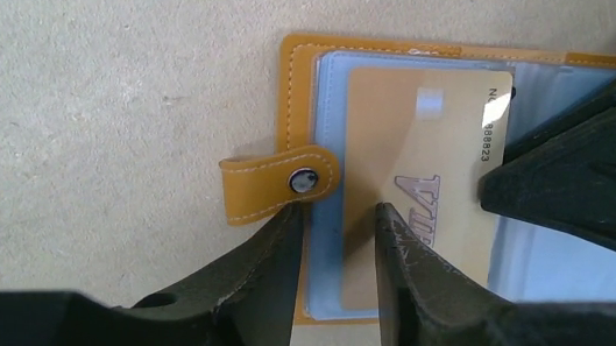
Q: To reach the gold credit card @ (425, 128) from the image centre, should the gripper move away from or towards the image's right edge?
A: towards
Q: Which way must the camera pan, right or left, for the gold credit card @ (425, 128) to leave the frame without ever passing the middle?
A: left
